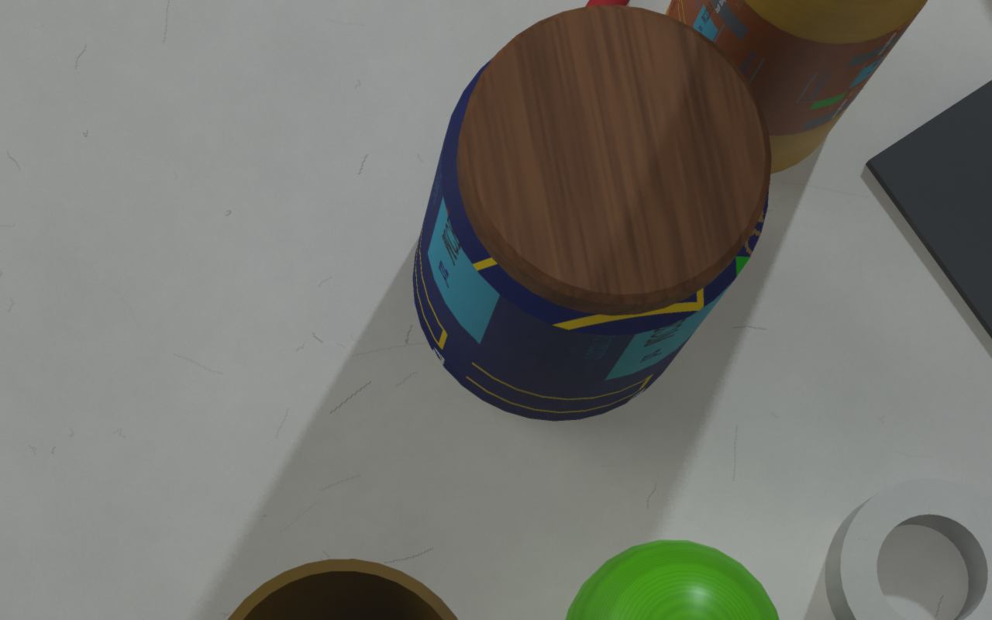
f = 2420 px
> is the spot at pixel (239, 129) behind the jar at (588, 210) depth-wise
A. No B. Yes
B.
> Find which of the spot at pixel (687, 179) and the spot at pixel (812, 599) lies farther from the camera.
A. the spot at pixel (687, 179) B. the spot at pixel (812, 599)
B.
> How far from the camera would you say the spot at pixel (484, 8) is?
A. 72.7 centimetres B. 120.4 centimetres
A.
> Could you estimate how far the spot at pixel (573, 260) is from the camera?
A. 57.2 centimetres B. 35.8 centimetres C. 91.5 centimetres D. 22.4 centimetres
A.
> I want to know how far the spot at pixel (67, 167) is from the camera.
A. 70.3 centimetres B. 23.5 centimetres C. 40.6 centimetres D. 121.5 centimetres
A.
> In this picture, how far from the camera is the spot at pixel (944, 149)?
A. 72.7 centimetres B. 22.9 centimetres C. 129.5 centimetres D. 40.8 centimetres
A.
